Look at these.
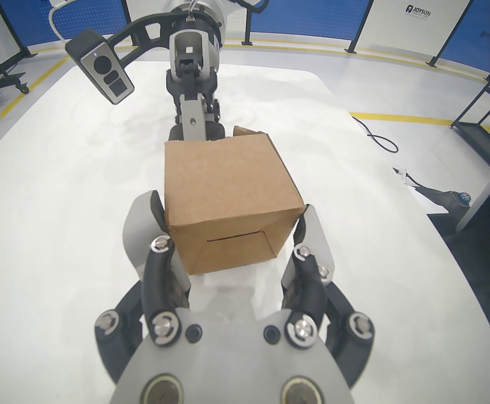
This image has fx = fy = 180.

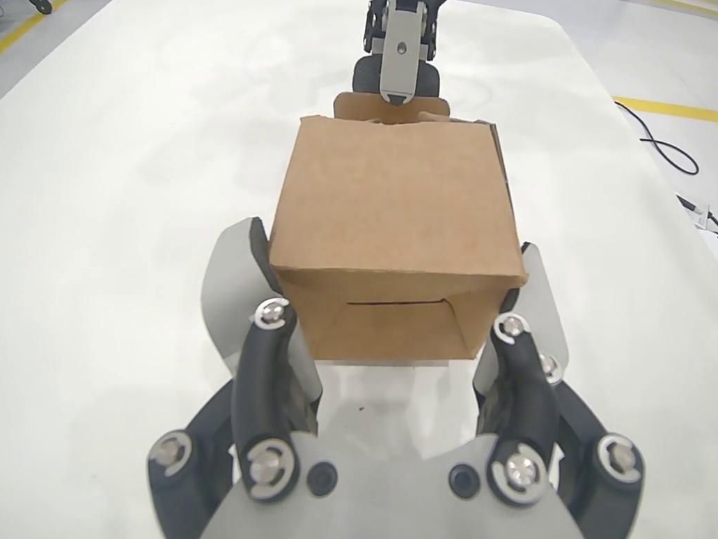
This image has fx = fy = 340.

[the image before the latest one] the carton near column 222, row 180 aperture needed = 8 cm
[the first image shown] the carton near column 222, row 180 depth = 11 cm
